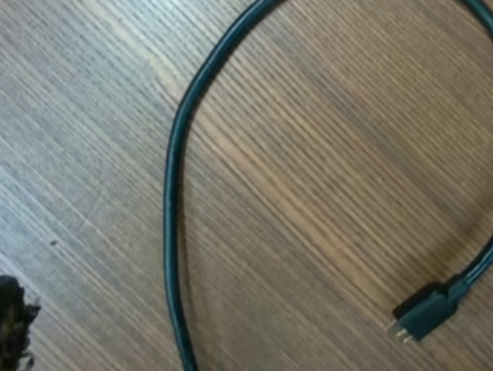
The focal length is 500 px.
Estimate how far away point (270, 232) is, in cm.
20.0
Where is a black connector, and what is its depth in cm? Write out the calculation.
Location: (429, 307)
Endpoints: (392, 335), (464, 281)
Size in the image = sqrt((464 - 392)**2 + (335 - 281)**2) = 90 px
Physical size ~ 3.5 cm
Distance = focal length * physical size / size in the image = 500 * 3.5 / 90 = 19.4 cm
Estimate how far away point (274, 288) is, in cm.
19.9
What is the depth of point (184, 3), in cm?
20.5
